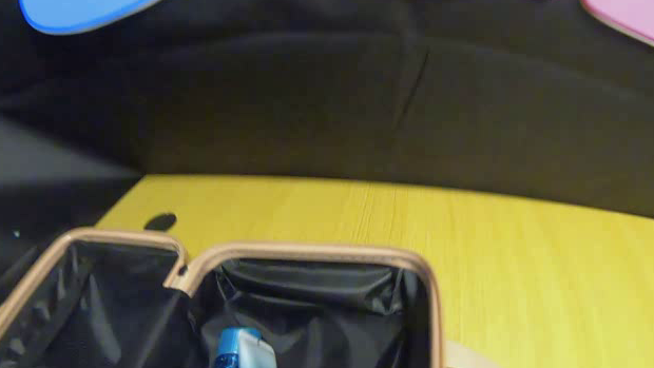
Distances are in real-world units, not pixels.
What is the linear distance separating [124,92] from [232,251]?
0.894 ft

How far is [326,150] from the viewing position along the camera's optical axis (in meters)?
0.449

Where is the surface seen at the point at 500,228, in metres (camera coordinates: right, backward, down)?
(0.236, -0.413, 0.058)

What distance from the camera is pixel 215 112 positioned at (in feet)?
1.332

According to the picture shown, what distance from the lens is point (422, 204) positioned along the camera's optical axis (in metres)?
0.466

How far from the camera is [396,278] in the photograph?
29.2 centimetres

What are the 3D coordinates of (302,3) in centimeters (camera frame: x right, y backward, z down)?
(-2.3, -28.8, -20.6)

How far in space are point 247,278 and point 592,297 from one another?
40.9cm

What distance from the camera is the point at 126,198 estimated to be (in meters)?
0.549

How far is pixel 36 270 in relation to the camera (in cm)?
30.2

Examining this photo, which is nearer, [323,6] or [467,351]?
[467,351]

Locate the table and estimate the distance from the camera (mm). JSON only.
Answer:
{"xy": [576, 311], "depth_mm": 281}

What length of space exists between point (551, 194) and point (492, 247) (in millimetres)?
156

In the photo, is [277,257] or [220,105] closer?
[277,257]

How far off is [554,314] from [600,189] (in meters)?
0.253

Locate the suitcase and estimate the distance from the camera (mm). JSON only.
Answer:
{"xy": [302, 250], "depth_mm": 313}

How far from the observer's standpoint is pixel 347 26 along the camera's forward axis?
305 millimetres

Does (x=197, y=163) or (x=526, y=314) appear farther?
(x=197, y=163)

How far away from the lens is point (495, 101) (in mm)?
339
